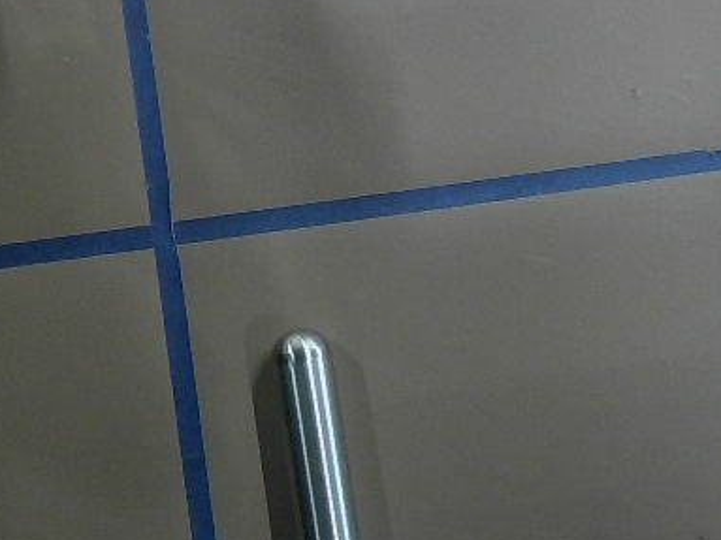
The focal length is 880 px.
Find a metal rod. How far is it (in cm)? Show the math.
Location: (319, 454)
Endpoints: (302, 506), (349, 499)
Size in the image = sqrt((349 - 302)^2 + (506 - 499)^2) = 48 px
True size: about 1.8 cm
Depth = focal length * true size / size in the image = 880 * 1.8 / 48 = 33.0 cm
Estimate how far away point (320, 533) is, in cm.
34.6
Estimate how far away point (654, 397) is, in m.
0.37
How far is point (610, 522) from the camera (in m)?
0.37
